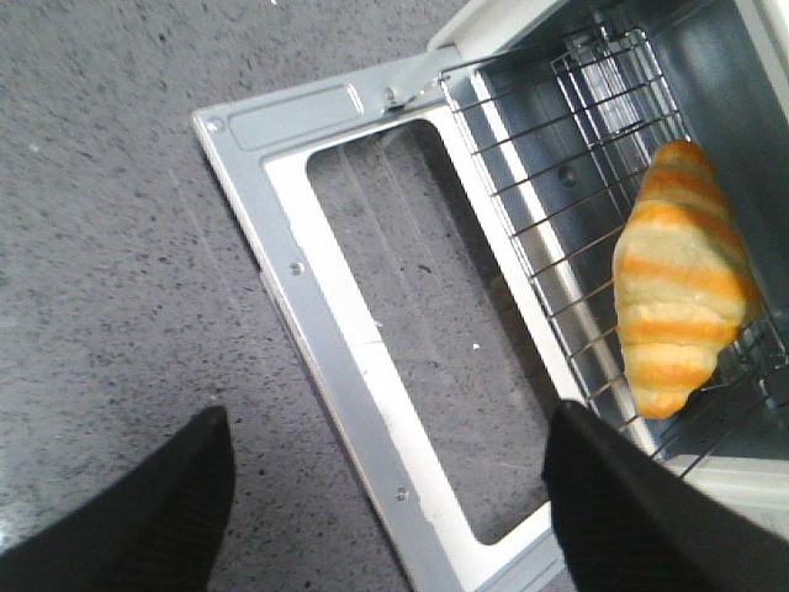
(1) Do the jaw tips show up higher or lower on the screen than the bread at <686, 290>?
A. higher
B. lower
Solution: B.
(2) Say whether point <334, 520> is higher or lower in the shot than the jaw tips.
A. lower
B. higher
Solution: A.
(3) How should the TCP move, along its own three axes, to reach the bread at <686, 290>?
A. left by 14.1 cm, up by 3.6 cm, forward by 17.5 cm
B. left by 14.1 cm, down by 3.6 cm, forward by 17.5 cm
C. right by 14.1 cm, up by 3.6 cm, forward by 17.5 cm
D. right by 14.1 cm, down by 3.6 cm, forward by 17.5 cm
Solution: D.
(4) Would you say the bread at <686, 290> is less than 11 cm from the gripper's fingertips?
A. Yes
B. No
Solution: B.
